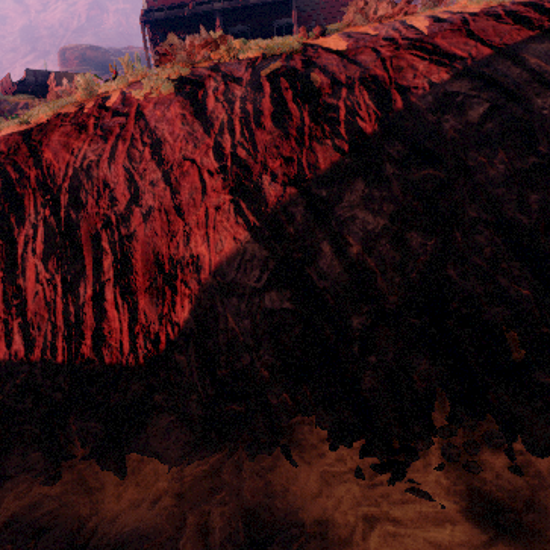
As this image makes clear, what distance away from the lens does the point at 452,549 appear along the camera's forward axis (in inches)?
140

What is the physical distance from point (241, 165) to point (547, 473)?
479 cm

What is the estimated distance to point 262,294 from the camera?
234 inches

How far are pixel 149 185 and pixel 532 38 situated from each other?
5.59 meters

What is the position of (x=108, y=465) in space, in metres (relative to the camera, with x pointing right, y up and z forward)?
(-1.82, -2.08, 4.90)

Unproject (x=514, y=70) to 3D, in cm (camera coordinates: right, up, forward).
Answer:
(304, 259, 705)

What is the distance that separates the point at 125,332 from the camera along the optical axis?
19.7 ft

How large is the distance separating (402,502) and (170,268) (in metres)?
3.84

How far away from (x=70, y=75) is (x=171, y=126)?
13813 mm

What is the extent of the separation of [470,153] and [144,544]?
5.69 metres

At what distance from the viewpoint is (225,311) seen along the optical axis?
591cm

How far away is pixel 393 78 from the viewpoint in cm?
723

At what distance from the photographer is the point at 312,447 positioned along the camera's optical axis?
4.71m

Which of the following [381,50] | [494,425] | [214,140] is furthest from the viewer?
[381,50]

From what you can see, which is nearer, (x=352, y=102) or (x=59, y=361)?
(x=59, y=361)

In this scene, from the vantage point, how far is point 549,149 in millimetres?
6336

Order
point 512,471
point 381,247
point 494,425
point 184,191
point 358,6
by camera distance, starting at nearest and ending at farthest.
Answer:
point 512,471 < point 494,425 < point 381,247 < point 184,191 < point 358,6

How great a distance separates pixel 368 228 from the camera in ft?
20.1

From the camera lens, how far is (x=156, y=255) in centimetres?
626

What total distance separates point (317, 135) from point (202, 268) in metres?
2.39

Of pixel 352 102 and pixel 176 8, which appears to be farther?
pixel 176 8

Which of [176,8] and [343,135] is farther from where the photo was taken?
[176,8]

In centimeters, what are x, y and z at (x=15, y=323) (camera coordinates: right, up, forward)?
(-351, -66, 616)
